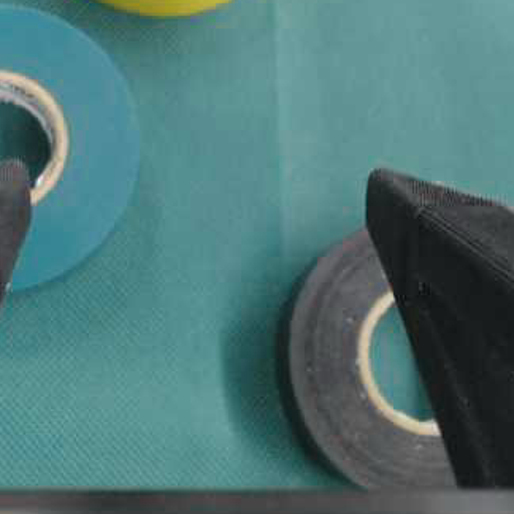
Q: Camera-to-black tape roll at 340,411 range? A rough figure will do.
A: around 24 cm
